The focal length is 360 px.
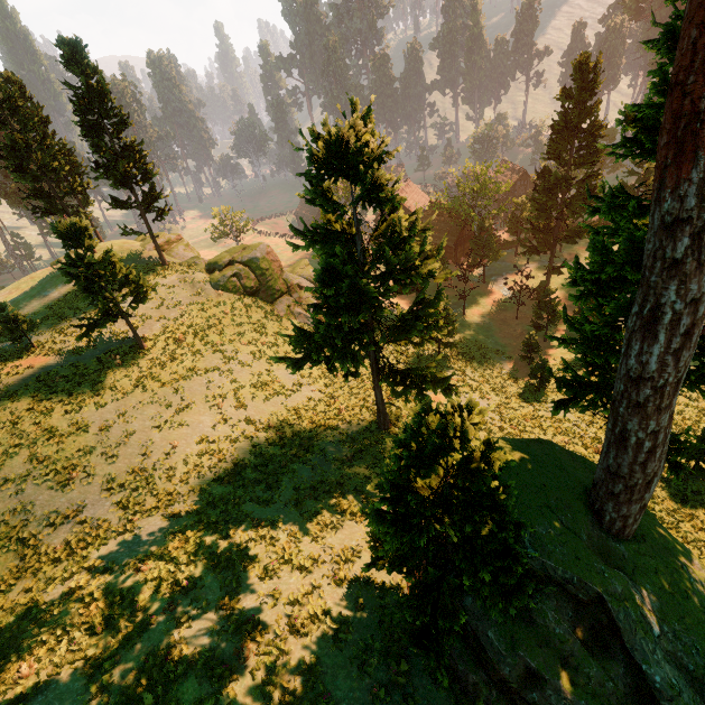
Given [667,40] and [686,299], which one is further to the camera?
[667,40]

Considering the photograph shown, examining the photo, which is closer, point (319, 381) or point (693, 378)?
point (693, 378)

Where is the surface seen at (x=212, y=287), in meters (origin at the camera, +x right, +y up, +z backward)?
(-11.66, 5.45, -29.92)

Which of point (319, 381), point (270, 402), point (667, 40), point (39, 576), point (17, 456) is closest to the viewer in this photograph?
point (667, 40)

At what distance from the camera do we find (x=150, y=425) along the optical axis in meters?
19.9

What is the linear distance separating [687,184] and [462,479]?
7403 mm

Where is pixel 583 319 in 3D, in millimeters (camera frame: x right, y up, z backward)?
(10940, 1560, -16925)

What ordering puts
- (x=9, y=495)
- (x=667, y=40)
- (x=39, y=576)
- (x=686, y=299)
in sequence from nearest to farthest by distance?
(x=686, y=299), (x=667, y=40), (x=39, y=576), (x=9, y=495)

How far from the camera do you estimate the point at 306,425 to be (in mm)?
23341

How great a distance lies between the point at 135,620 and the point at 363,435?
13.5 m

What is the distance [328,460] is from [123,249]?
31903 mm

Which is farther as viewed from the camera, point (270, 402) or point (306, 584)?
point (270, 402)

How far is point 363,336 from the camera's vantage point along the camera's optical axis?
621 inches

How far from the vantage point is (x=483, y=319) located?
42973 mm

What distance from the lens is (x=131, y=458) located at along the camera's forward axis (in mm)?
18134

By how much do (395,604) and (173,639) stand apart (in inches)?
259

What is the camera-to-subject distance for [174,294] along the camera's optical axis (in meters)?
29.2

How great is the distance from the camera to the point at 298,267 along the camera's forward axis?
1902 inches

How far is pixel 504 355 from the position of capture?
36.2 m

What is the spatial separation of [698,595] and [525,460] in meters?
5.94

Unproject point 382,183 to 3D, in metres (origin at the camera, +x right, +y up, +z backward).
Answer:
(1.18, 6.60, -13.93)

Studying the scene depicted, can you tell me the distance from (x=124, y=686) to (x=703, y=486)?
86.7 feet

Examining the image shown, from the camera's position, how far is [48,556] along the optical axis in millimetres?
13839
